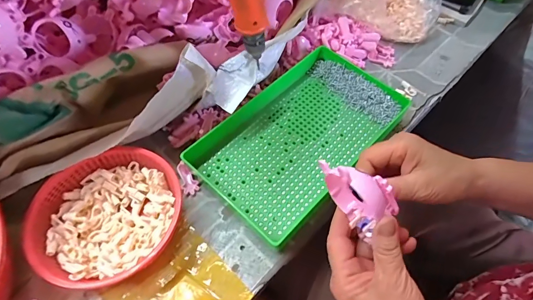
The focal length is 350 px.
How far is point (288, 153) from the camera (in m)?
0.404
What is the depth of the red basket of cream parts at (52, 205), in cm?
34.8
